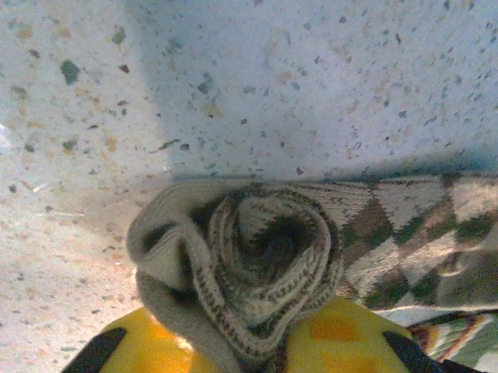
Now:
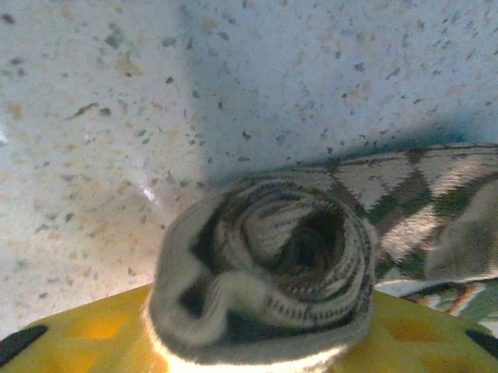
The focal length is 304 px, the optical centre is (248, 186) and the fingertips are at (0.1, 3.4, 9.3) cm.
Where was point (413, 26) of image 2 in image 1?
[452, 81]
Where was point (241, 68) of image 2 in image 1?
[305, 113]
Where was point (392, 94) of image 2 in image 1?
[427, 138]
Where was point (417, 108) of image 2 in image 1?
[447, 150]
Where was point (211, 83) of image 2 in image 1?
[278, 125]
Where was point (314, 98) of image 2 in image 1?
[362, 139]
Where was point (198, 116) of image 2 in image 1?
[261, 153]
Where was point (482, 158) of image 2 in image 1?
out of view
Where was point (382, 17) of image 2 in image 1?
[427, 73]
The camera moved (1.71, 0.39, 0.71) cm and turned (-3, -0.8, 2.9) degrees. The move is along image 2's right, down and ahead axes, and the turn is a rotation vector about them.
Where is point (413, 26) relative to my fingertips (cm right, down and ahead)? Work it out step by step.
In image 1: (452, 81)
Lens distortion: small
Corrected for the turn = (452, 81) rotated by (3, 0.8, -2.9) degrees = (456, 51)
Disparity in x = 456 − 413 = 43 px
Pixels from centre = 456 − 248 = 208 px
Depth = (focal length × move right − pixels from centre × move ahead) / disparity = (304 × 1.71 − 208 × 0.71) / 43 = (519.84 − 147.68) / 43 = 372.16 / 43 = 8.7 cm
Right of the camera = (x − centre x) × depth / focal length = (413 − 248) × 8.7 / 304 = 4.7 cm
Down from the camera = (y − centre y) × depth / focal length = (26 − 186) × 8.7 / 304 = -4.6 cm
From the fingertips = (right, down, depth) − fingertips = (4.7, -4.6, 8.7) − (0.1, 3.4, 9.3) = (4.6, -8.0, -0.6) cm
Between the fingers? no
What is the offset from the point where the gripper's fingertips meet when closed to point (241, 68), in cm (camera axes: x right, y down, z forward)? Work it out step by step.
In image 1: (305, 113)
Lens distortion: small
Corrected for the turn = (305, 113) rotated by (3, 0.8, -2.9) degrees = (306, 93)
Disparity in x = 306 − 241 = 65 px
Pixels from centre = 306 − 248 = 58 px
Depth = (focal length × move right − pixels from centre × move ahead) / disparity = (304 × 1.71 − 58 × 0.71) / 65 = (519.84 − 41.18) / 65 = 478.66 / 65 = 7.4 cm
Right of the camera = (x − centre x) × depth / focal length = (241 − 248) × 7.4 / 304 = -0.2 cm
Down from the camera = (y − centre y) × depth / focal length = (68 − 186) × 7.4 / 304 = -2.9 cm
From the fingertips = (right, down, depth) − fingertips = (-0.2, -2.9, 7.4) − (0.1, 3.4, 9.3) = (-0.3, -6.3, -1.9) cm
Between the fingers? no
